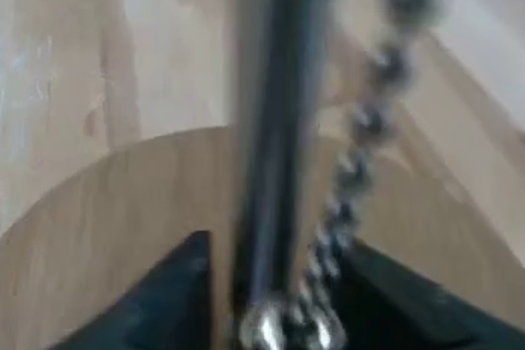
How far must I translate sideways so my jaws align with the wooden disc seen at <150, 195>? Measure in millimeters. Left 39 mm.
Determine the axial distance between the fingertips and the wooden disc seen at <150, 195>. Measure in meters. 0.072 m.
